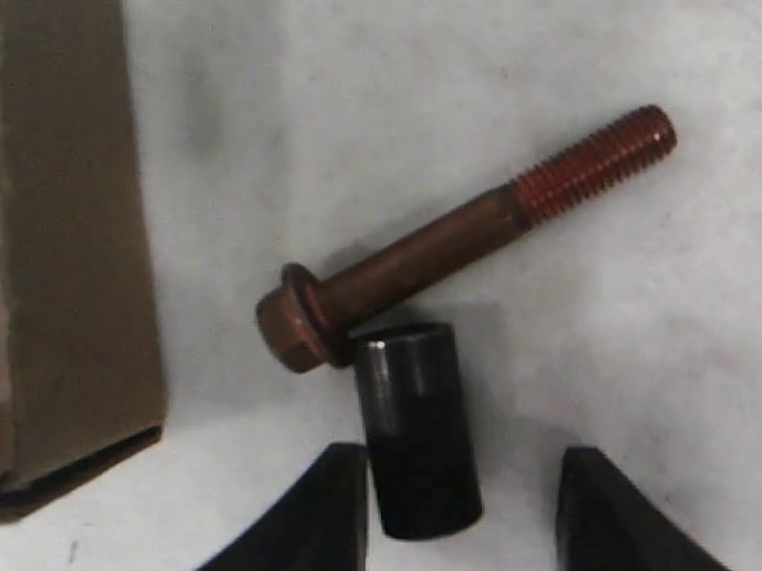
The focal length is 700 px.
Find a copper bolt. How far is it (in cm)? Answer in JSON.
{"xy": [307, 316], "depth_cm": 11.7}
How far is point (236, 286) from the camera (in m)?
0.135
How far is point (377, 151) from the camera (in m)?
0.128
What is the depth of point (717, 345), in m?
0.123
